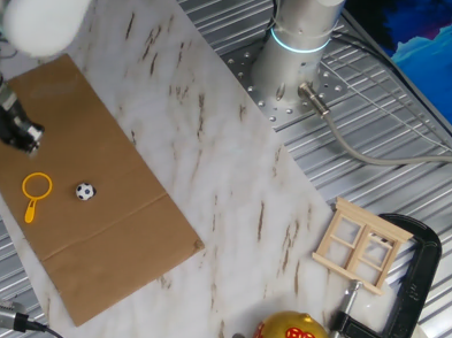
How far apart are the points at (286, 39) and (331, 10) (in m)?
0.107
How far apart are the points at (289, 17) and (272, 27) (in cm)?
7.7
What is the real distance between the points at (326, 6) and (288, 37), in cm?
10.6
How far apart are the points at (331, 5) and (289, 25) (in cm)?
9.1
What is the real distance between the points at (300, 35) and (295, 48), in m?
0.040
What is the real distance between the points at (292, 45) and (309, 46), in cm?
3.4
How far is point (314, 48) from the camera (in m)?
1.075
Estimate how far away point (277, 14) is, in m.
1.052
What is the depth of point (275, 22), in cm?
107.0
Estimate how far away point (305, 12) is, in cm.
98.8
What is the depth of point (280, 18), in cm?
104.7
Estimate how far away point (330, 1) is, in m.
0.961
